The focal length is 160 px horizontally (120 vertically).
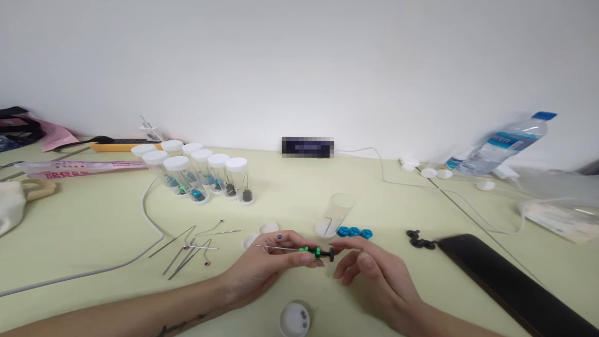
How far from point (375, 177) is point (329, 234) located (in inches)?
10.00

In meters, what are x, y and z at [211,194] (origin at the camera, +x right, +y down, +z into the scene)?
(-0.191, 0.074, 0.343)

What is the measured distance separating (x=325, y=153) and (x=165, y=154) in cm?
38.2

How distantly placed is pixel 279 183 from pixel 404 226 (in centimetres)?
27.6

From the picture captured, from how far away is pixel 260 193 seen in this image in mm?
353

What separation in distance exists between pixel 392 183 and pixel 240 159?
388 millimetres

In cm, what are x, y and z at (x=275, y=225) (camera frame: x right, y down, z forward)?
(-4.4, 13.6, 28.8)

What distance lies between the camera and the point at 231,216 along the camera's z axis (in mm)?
303

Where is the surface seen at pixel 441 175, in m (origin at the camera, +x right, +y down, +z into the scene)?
(0.396, 0.027, 0.471)

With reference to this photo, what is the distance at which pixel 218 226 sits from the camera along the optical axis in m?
0.283

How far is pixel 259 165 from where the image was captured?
44.0cm

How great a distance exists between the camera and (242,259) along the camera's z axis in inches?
7.81

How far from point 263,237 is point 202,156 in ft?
0.651

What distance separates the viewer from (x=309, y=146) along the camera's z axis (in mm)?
500

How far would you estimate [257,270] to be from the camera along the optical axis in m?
0.179

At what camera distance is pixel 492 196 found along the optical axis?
0.428 metres

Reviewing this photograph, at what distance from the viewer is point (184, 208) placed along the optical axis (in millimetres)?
309
